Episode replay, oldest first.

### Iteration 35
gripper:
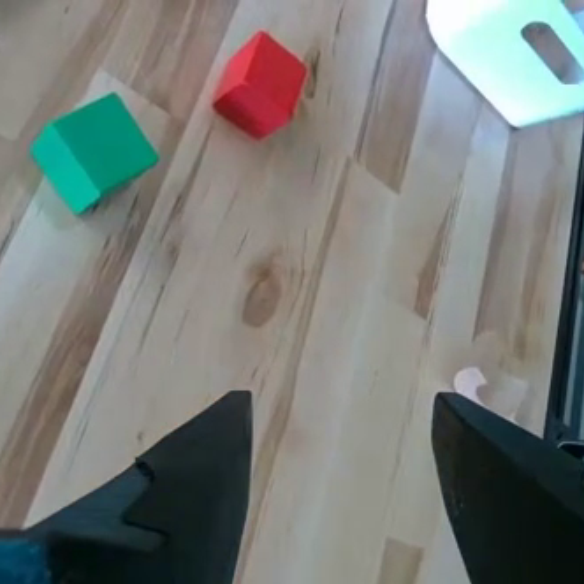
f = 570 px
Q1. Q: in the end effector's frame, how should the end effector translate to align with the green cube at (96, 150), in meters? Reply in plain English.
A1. About 0.086 m to the left and 0.044 m up.

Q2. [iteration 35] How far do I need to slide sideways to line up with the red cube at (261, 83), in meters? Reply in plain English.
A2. Roughly 0.029 m to the left for the red cube at (261, 83).


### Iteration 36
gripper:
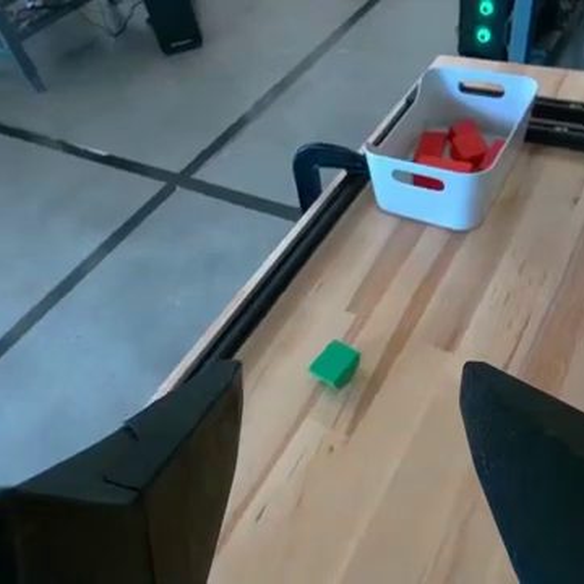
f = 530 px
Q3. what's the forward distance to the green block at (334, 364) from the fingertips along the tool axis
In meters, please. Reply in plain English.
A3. Roughly 0.315 m ahead of the tips.


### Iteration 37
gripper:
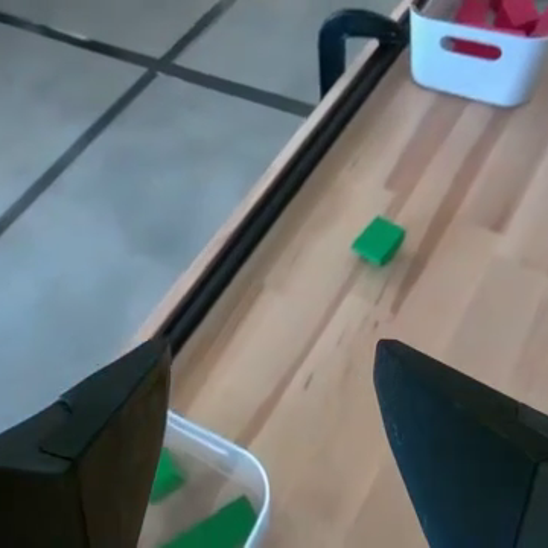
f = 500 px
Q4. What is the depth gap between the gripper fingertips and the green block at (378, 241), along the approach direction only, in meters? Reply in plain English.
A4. Roughly 0.311 m.

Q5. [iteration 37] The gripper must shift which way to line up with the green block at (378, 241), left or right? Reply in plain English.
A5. From what I can see, right.

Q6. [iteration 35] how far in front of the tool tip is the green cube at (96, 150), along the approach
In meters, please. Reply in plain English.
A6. 0.121 m along the approach axis.

